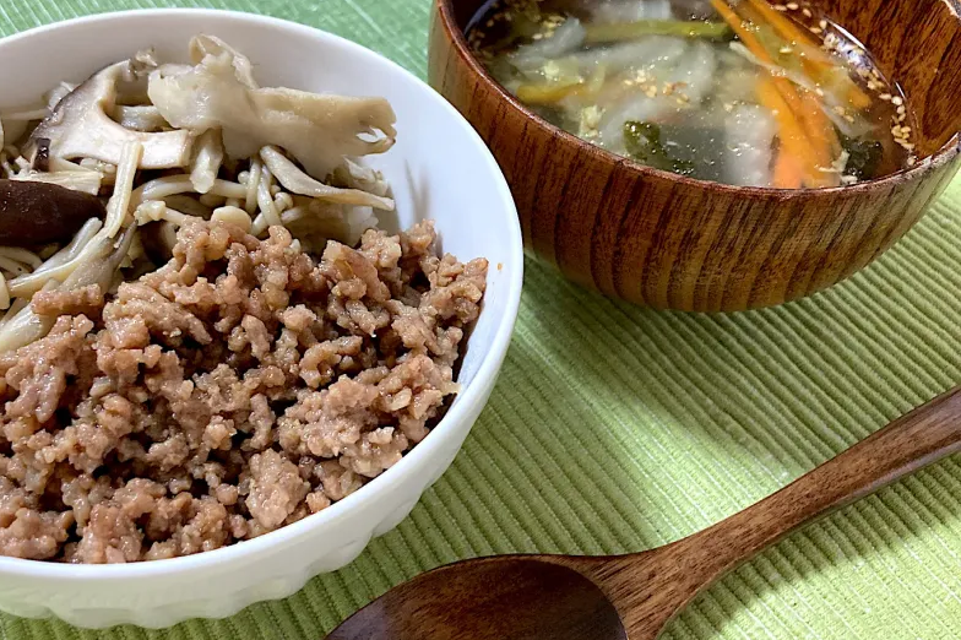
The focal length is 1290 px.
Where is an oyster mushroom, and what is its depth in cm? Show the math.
Location: (269, 112)
Endpoints: (148, 77), (391, 144)
Apparent span = √((391 − 148)² + (144 − 77)²) = 252 px
Actual span ≈ 4.7 cm
Depth = focal length × actual span ÷ apparent span = 1290 × 4.7 ÷ 252 = 24.1 cm
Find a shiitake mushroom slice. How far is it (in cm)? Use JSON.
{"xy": [4, 209], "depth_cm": 22.6}
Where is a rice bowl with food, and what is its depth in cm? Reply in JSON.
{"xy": [158, 315], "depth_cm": 20.9}
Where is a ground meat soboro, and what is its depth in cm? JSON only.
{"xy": [204, 396], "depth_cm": 20.8}
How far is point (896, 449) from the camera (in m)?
0.237
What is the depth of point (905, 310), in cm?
27.5
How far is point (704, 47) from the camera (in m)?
0.300
